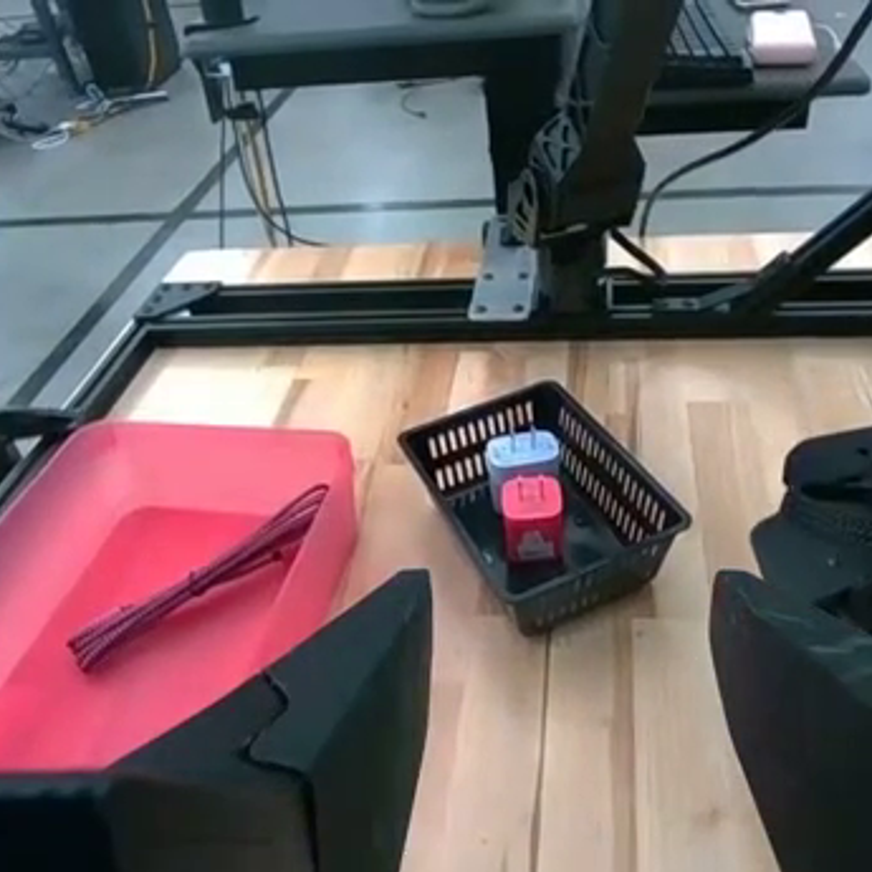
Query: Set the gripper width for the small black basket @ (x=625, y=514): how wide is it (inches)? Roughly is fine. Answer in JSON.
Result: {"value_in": 4}
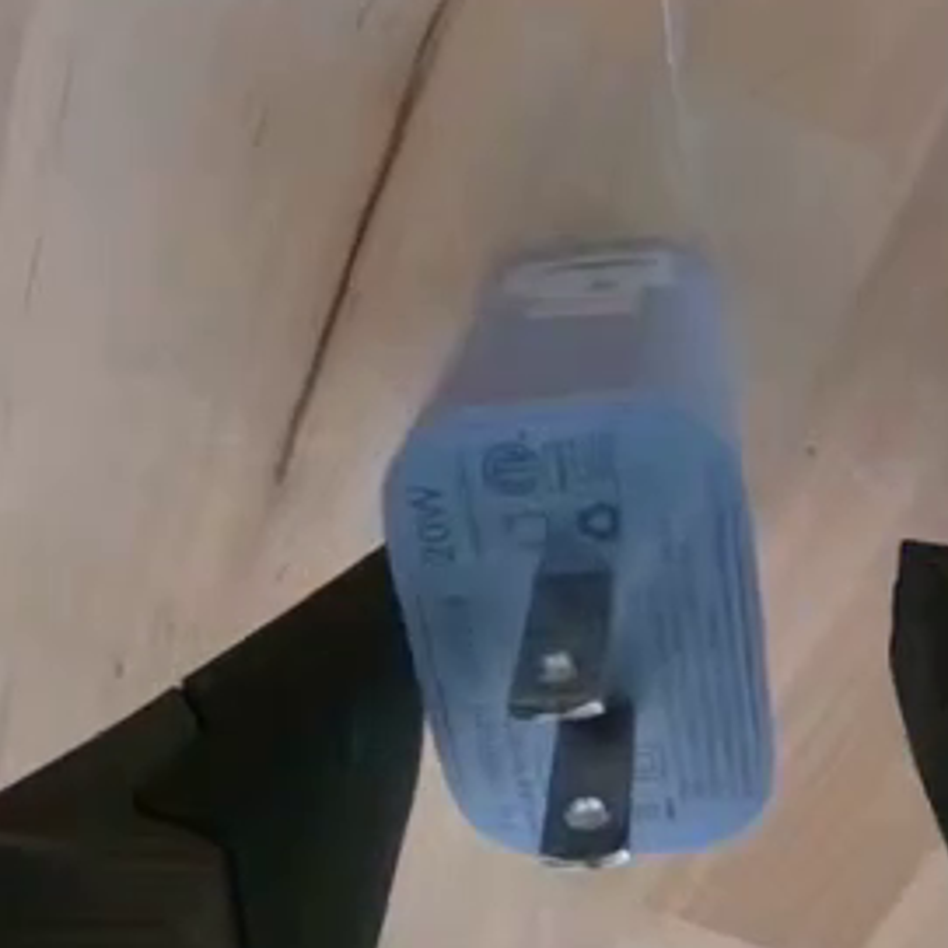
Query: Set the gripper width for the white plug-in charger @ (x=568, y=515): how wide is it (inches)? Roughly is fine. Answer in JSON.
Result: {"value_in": 1}
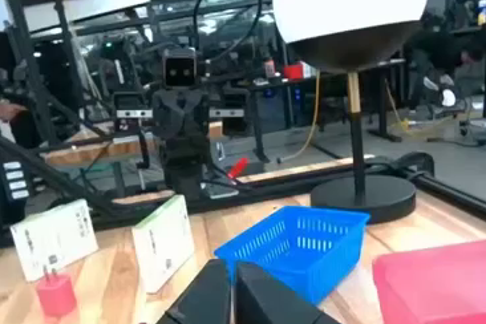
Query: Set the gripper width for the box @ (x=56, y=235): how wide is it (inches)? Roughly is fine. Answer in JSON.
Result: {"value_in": 5}
